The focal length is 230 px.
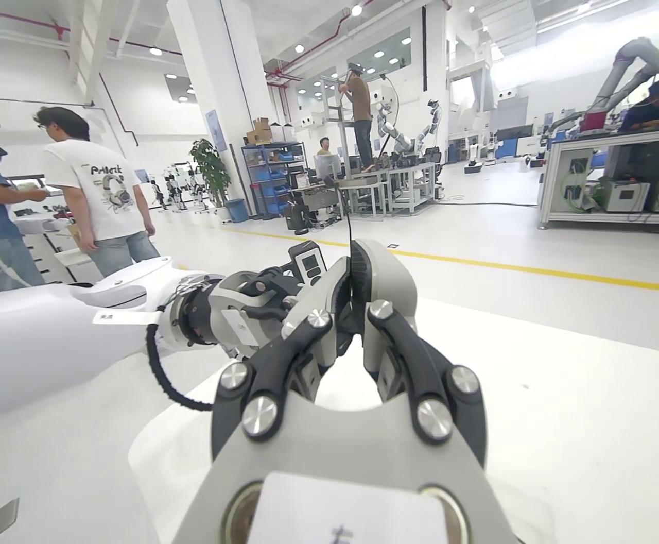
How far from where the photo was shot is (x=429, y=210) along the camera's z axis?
4.15 meters

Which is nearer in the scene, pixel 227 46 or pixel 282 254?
pixel 282 254

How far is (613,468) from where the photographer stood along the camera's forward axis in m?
0.27

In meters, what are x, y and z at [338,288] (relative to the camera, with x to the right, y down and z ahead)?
(-0.005, 0.015, 0.099)

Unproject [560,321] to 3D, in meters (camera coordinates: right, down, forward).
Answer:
(1.273, 0.402, 1.380)

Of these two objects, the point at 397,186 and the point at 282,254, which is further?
the point at 397,186

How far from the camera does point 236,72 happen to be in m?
4.26

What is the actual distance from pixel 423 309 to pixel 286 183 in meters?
4.89

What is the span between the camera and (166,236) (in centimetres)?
459.7

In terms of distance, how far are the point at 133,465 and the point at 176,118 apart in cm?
798.0

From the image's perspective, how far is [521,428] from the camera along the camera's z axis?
12.71 inches

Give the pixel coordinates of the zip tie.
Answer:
(349, 226)

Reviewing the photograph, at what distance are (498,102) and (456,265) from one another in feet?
17.82

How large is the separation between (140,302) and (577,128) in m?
3.87

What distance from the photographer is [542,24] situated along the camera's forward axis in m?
4.74

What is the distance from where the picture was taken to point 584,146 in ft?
7.58

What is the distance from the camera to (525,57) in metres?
5.03
